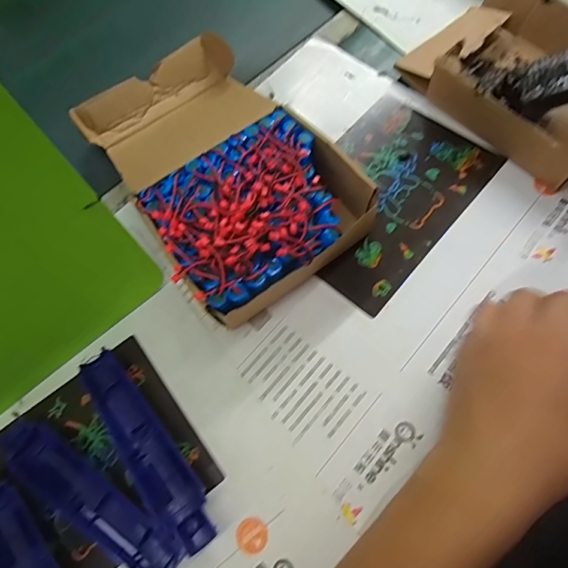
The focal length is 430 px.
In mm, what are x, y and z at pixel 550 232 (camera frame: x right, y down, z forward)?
(237, -46, 382)

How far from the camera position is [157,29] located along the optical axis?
0.572 meters

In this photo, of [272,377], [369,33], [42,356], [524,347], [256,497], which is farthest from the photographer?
[42,356]

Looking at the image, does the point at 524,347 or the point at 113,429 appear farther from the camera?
the point at 113,429

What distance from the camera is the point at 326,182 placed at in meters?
0.400

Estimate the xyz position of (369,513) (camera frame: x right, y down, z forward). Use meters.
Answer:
(0.061, 0.163, 0.305)

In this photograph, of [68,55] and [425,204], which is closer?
[425,204]

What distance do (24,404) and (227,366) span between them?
166 millimetres

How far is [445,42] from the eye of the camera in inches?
17.99

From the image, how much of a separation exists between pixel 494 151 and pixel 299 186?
0.687 ft

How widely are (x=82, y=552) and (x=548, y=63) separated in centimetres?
55.6

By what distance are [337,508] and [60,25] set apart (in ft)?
2.083

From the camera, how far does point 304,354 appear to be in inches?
14.18

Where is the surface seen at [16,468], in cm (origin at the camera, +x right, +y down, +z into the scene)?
(-20.2, 13.9, 32.5)

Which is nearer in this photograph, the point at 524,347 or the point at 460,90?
the point at 524,347

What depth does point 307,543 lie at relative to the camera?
0.302 meters

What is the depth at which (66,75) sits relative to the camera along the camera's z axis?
1.735 ft

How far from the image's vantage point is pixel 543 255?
372 millimetres

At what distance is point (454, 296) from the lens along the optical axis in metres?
0.366

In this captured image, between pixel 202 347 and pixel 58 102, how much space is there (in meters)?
0.372

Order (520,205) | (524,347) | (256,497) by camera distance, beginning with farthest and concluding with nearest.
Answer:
(520,205) > (256,497) > (524,347)

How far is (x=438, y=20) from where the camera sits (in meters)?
0.491

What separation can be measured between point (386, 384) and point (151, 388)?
0.630ft
